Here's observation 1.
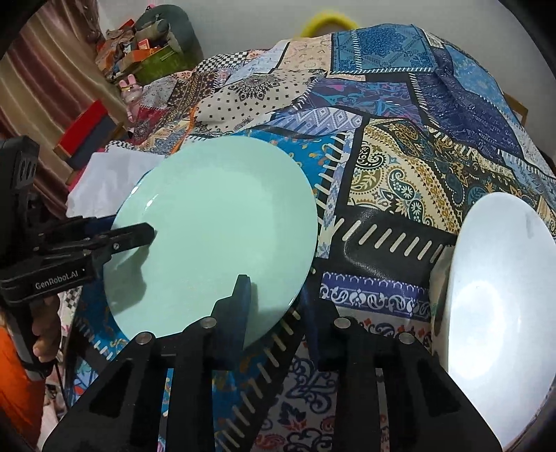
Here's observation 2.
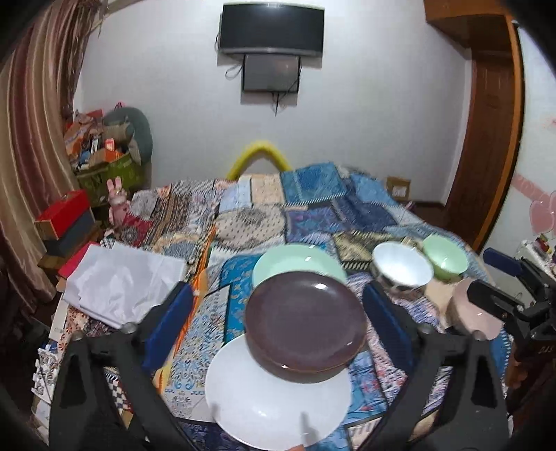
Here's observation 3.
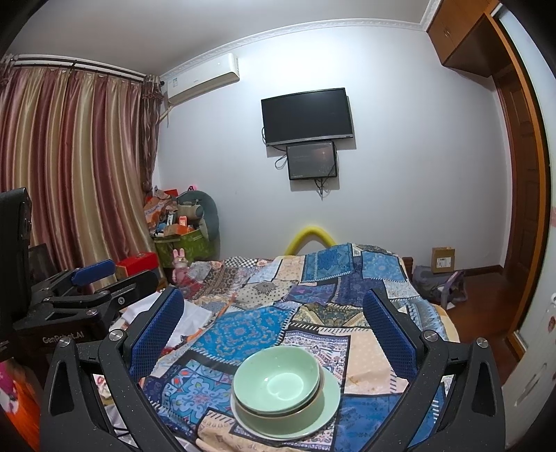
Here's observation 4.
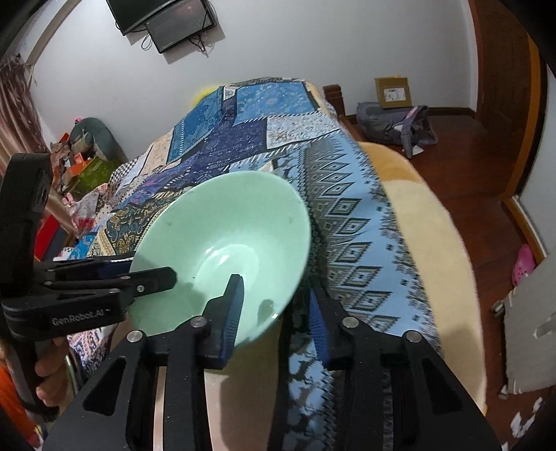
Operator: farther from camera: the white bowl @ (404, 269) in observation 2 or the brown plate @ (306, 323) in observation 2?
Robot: The white bowl.
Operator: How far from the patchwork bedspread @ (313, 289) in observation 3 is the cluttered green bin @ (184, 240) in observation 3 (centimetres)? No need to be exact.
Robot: 124 cm.
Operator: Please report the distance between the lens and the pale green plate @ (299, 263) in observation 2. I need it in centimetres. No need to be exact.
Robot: 45 cm.
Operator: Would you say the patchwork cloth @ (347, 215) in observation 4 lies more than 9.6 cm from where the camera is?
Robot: Yes.
